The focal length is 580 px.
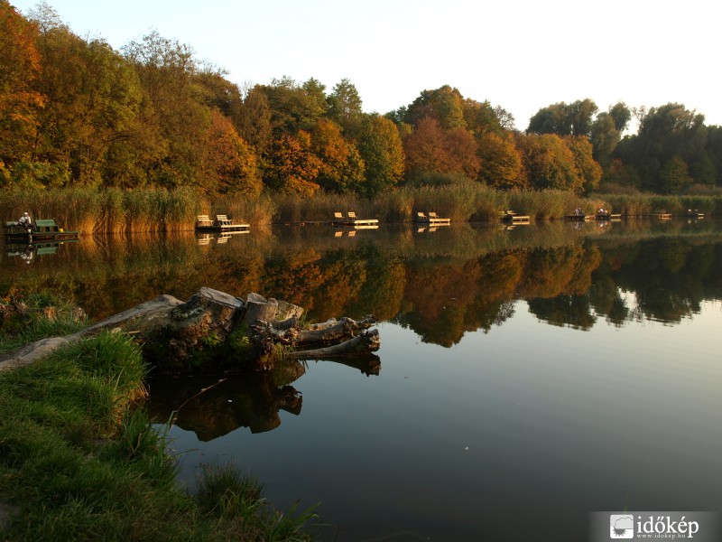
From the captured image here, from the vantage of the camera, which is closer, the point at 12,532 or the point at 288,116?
the point at 12,532

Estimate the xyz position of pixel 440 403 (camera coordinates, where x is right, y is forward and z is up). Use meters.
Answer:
(0.76, 5.46, -1.25)

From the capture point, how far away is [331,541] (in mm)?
3264

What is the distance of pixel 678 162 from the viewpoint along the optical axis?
254ft

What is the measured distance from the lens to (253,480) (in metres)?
3.81

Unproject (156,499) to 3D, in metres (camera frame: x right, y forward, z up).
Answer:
(-1.10, 3.10, -1.23)

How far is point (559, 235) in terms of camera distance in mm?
29141

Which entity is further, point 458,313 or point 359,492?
point 458,313

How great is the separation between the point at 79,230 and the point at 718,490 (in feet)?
87.1

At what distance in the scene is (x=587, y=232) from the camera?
3191 centimetres

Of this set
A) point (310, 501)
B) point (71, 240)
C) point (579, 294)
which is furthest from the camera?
point (71, 240)

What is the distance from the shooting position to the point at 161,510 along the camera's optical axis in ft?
9.86

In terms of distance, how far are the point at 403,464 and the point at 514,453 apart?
2.84ft

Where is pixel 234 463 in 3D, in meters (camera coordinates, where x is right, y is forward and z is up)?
(-0.91, 4.16, -1.39)

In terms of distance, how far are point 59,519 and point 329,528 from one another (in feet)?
4.82

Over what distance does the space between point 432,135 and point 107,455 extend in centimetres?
5687

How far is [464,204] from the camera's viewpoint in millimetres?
40438

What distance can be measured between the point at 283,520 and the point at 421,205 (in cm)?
3887

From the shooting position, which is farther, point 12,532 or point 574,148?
point 574,148

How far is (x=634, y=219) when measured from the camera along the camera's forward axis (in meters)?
52.3

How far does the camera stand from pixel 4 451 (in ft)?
10.9

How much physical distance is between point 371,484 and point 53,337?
396cm

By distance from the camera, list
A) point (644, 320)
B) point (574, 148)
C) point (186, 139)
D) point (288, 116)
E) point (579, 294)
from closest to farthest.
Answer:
point (644, 320) → point (579, 294) → point (186, 139) → point (288, 116) → point (574, 148)
